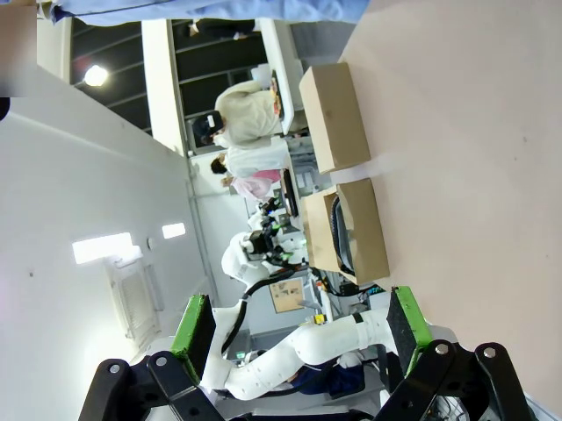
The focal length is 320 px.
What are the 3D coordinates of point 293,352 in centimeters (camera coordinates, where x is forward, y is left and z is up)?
(89.9, -3.7, -40.1)

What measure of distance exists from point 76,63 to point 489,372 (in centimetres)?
708.2

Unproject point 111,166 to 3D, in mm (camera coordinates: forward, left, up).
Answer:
(2949, 1735, 527)

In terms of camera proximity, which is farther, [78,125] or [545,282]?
[78,125]

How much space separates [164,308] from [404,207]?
353.1 cm

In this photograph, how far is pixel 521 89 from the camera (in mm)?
225

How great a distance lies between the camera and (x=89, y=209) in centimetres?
238.1

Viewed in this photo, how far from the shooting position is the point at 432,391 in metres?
0.08

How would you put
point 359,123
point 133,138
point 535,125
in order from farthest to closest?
point 133,138, point 359,123, point 535,125

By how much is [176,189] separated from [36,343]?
3.96m

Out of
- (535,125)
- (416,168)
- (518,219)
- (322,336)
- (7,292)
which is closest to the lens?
(535,125)

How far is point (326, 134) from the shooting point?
69.8cm

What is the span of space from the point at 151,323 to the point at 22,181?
2.02 meters

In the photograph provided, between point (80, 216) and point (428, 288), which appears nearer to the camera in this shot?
point (428, 288)

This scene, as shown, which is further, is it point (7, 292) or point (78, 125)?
point (78, 125)

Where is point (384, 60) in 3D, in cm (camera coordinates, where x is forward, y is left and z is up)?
(49.8, -18.1, 27.5)

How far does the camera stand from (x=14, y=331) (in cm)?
121.5

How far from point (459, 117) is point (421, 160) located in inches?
5.28

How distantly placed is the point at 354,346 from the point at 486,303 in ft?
1.99

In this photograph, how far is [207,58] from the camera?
20.161 feet

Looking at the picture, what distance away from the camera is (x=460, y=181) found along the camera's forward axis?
0.38 meters

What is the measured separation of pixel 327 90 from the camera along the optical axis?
680 mm

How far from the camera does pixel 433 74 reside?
36.9 cm
